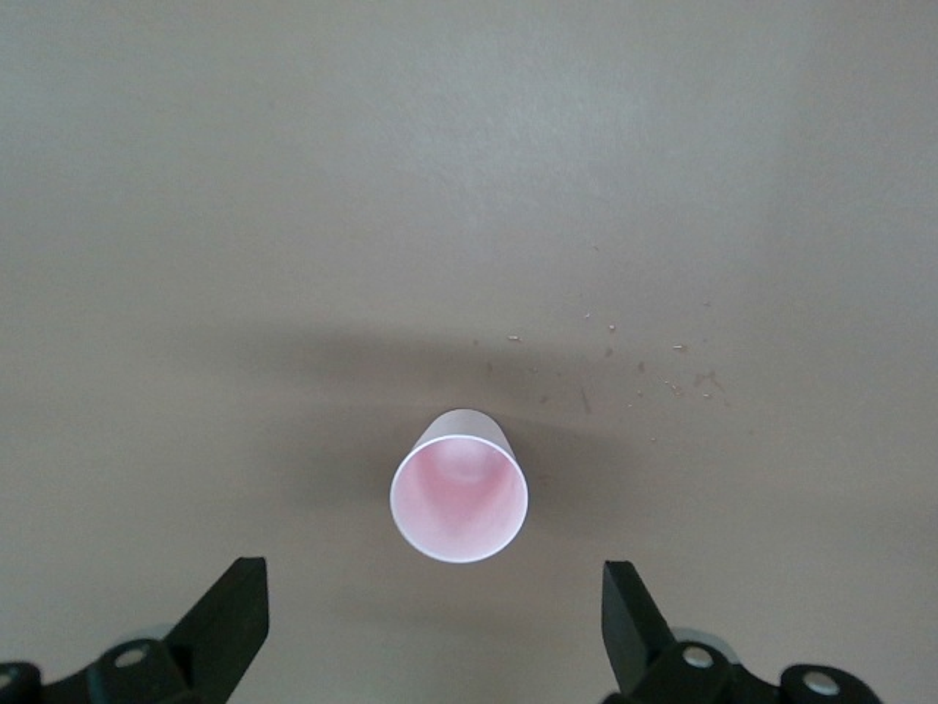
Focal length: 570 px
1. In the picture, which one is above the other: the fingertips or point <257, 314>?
Point <257, 314>.
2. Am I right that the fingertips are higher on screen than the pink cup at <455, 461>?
No.
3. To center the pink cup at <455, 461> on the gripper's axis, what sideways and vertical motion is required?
Left: 0.003 metres / down: 0.029 metres.
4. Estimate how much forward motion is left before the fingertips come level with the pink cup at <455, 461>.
0.229 metres.
